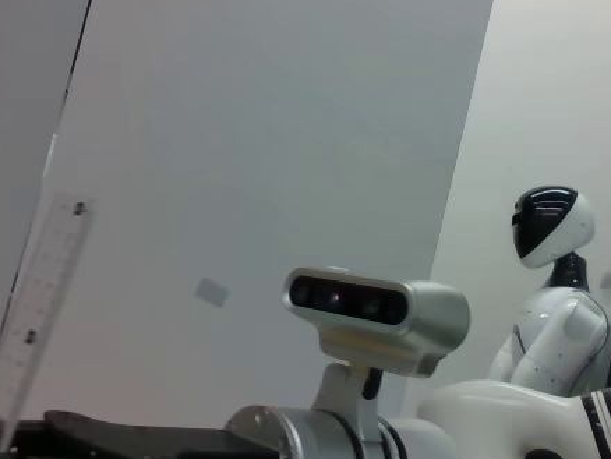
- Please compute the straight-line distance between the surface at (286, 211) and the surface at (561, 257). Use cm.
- About 139.4 cm.
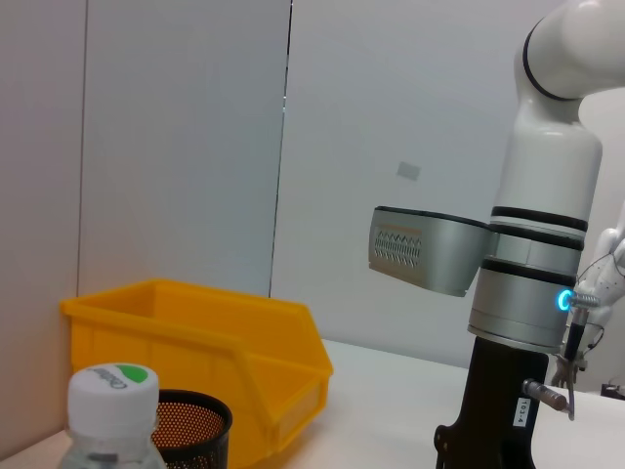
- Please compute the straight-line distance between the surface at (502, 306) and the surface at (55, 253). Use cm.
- About 36.9 cm.
